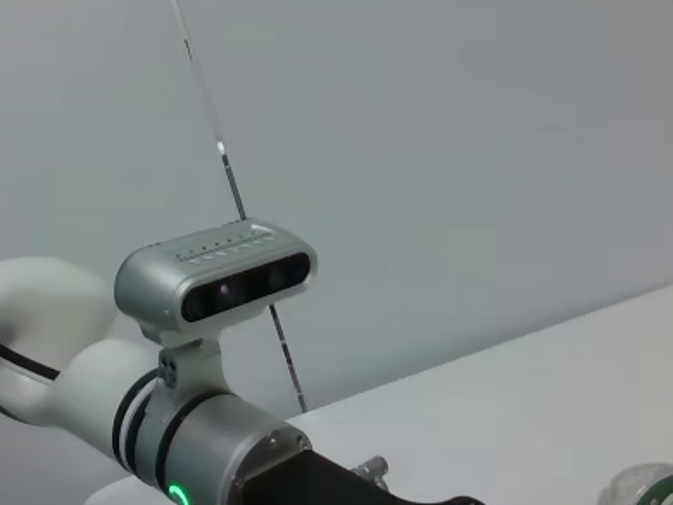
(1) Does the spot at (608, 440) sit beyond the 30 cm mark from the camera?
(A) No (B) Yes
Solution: B
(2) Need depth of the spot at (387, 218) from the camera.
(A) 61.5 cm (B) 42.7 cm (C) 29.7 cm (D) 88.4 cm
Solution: D
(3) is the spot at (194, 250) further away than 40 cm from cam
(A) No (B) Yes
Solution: B
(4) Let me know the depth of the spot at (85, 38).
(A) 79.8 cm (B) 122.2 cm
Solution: A
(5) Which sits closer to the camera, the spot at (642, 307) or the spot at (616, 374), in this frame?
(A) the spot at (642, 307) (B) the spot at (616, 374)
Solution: B
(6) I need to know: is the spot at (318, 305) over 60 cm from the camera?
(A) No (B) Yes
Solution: B
